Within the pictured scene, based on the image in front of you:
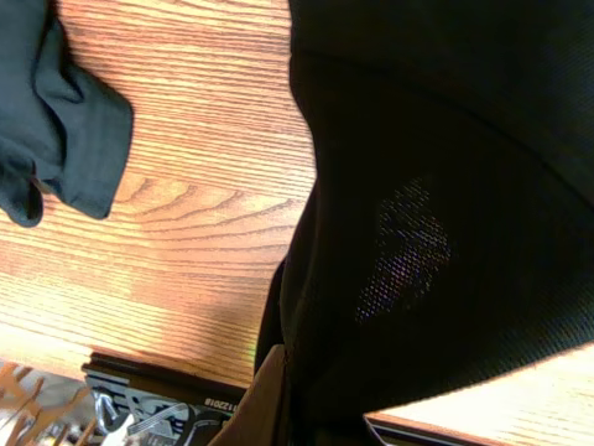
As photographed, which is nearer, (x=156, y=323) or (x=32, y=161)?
(x=32, y=161)

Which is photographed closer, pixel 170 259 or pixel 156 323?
pixel 170 259

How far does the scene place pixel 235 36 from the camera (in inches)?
7.86

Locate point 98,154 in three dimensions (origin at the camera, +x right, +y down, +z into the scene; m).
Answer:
(-0.121, -0.042, 0.246)

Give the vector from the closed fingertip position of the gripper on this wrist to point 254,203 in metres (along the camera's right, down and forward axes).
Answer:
(-0.027, -0.046, 0.157)

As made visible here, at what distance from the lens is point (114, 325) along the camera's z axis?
36.3 cm

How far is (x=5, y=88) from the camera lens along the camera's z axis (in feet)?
0.704

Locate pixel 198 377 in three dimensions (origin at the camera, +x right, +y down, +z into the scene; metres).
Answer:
(-0.092, 0.144, 0.375)

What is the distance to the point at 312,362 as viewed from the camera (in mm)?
81

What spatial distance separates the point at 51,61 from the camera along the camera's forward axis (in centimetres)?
20.8

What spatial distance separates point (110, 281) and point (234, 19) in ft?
0.769

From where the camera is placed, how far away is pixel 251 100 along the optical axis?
21.6cm

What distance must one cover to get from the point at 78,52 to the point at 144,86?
0.134 ft

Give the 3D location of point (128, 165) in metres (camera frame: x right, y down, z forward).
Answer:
(-0.109, -0.037, 0.260)

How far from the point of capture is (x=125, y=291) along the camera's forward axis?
333 mm

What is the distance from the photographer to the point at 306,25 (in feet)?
0.619

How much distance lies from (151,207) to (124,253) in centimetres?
5.7

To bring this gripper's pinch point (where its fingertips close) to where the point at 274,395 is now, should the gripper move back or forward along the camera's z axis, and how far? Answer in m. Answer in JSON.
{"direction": "back", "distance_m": 0.027}

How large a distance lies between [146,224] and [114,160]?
0.053 m

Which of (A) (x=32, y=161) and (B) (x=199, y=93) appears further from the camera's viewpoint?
(A) (x=32, y=161)

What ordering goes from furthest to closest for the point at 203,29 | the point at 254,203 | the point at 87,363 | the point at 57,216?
the point at 87,363 → the point at 57,216 → the point at 254,203 → the point at 203,29

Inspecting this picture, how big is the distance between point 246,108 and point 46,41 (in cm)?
10.9

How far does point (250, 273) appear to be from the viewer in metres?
0.285

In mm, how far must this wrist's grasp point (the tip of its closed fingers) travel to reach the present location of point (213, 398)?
283

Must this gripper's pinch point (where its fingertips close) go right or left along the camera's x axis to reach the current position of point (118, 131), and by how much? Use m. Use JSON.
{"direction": "left", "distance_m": 0.106}

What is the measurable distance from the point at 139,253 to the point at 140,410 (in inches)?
6.77

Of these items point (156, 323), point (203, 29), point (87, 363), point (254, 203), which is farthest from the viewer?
point (87, 363)
